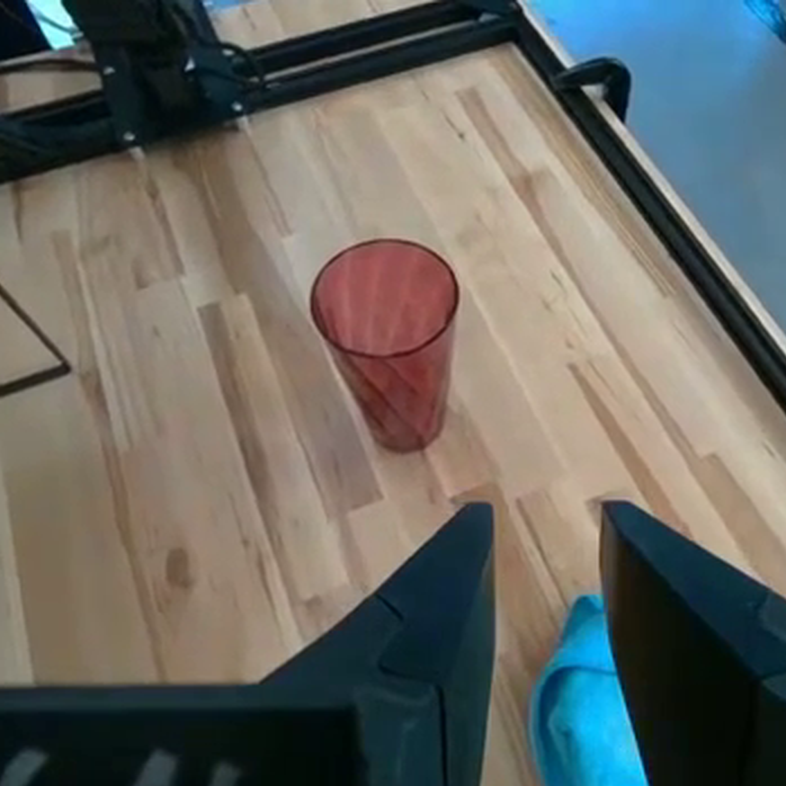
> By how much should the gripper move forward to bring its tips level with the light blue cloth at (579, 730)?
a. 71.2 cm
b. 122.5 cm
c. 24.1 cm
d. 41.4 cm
c
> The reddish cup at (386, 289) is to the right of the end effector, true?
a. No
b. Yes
a
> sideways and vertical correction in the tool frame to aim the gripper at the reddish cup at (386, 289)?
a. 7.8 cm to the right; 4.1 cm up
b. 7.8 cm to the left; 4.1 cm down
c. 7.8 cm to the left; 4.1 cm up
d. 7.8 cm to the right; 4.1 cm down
b
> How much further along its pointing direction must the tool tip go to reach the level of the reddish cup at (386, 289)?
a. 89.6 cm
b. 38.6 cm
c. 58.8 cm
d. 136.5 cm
b
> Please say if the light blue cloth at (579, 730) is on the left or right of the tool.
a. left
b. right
b
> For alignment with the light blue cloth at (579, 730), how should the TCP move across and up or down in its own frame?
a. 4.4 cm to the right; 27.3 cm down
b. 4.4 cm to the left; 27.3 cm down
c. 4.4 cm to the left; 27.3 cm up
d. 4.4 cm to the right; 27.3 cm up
a
